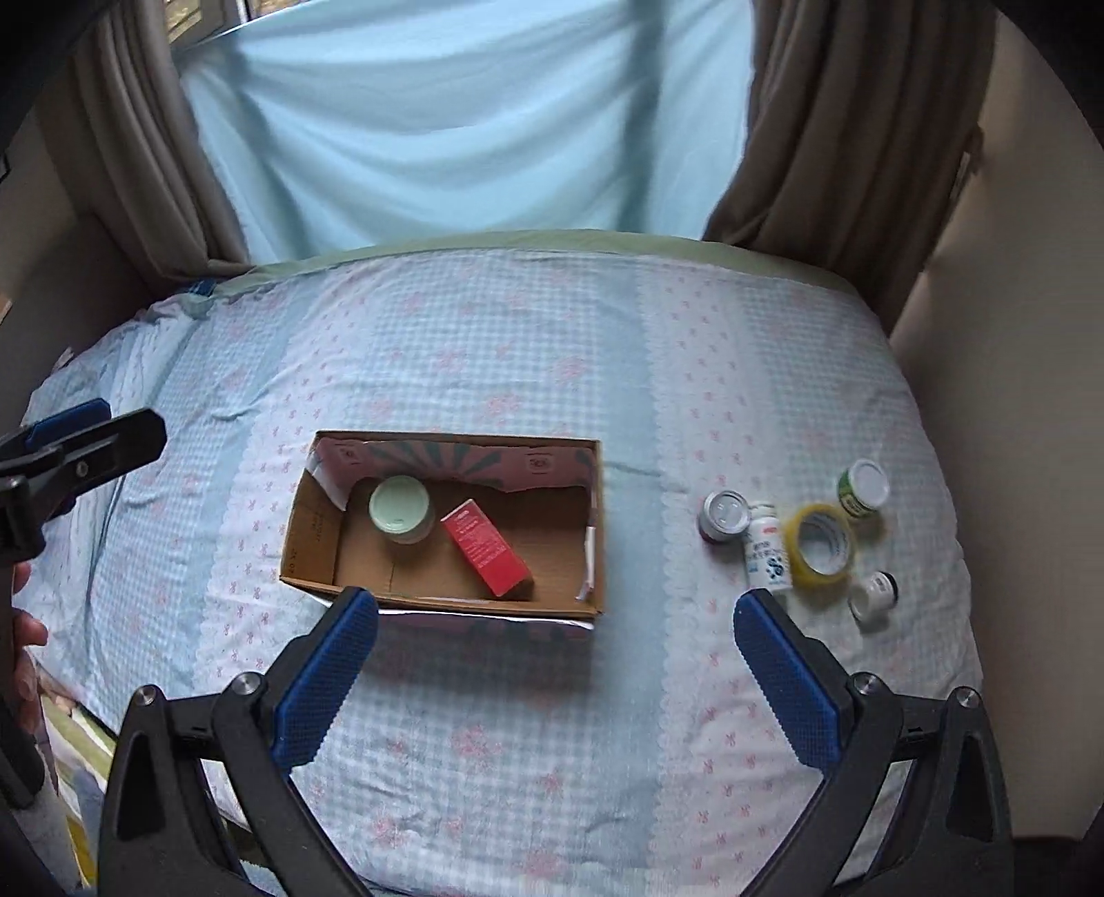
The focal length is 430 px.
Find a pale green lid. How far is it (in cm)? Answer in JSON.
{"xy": [400, 499], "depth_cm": 43.3}
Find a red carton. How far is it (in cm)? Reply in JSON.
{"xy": [504, 571], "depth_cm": 39.8}
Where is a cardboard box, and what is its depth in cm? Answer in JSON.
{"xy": [538, 487], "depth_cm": 47.2}
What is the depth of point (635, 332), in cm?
57.6
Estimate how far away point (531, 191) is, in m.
0.808
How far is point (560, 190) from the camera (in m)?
0.806
